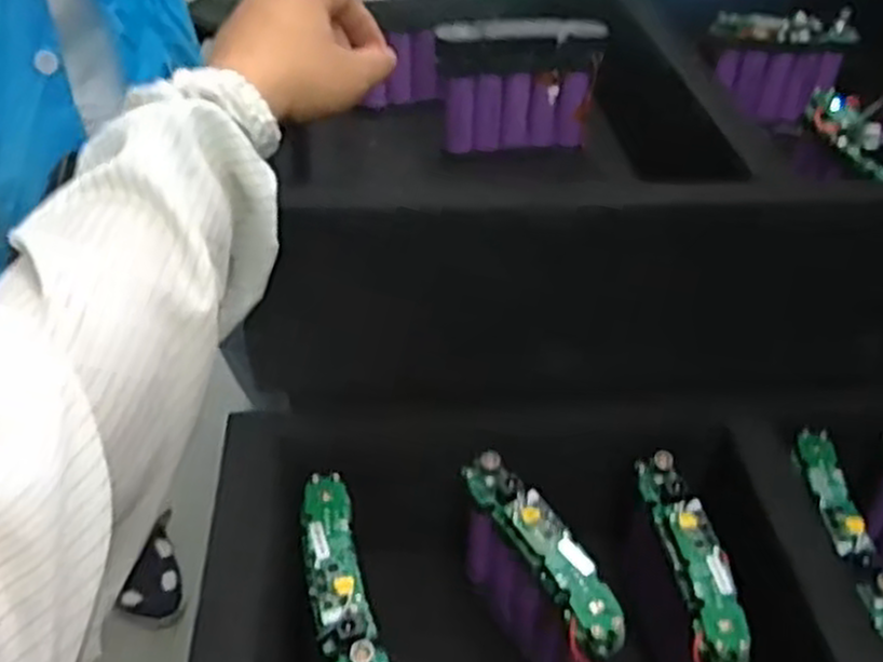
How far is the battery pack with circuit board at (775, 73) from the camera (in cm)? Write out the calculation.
Endpoints: (709, 40), (859, 40)
Physical span ≈ 12.2 cm
Apparent span = 859 - 709 = 150 px
Focal length ≈ 850 px
Distance = focal length · physical span / apparent span = 850 · 12.2 / 150 = 69.1 cm
